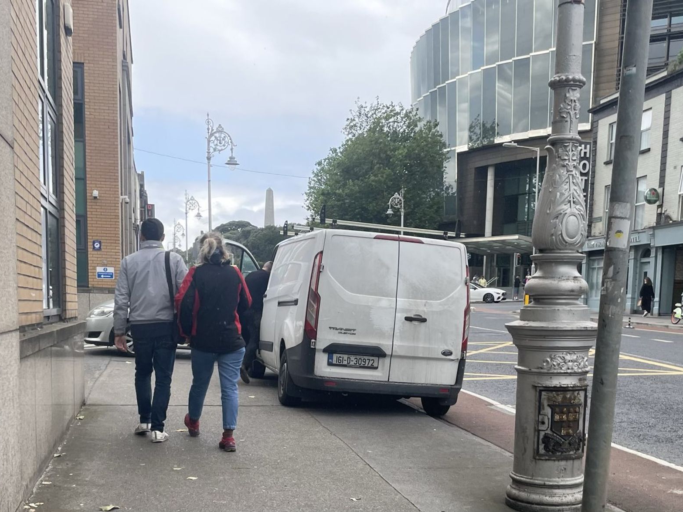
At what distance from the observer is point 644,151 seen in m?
29.3

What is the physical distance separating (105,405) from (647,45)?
6.26 m

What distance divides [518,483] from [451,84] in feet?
172

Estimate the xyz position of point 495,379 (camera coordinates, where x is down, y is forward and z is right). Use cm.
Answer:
(198, 1060, 247)

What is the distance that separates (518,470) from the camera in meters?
4.26

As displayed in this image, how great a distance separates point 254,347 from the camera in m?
9.74

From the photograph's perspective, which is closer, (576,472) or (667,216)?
(576,472)

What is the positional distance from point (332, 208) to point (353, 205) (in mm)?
1663

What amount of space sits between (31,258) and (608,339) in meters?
3.66

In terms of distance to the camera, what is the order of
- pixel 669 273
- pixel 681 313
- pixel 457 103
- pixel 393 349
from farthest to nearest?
1. pixel 457 103
2. pixel 669 273
3. pixel 681 313
4. pixel 393 349

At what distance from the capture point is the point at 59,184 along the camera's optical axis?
6.35 meters

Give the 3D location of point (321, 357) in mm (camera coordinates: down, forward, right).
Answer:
(1104, 7233, -215)

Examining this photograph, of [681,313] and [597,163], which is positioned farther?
[597,163]

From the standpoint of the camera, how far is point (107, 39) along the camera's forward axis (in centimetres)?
2314

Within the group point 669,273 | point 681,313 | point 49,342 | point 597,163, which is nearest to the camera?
point 49,342

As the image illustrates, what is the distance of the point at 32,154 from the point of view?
470cm

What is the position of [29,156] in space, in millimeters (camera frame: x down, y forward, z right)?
(-672, 4577, -2098)

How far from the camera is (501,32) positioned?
48.4 meters

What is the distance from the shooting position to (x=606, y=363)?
3816 millimetres

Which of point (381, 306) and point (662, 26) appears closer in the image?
point (381, 306)

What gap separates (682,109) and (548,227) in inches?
1039

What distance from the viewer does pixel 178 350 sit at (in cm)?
1398

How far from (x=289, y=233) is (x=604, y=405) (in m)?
46.5
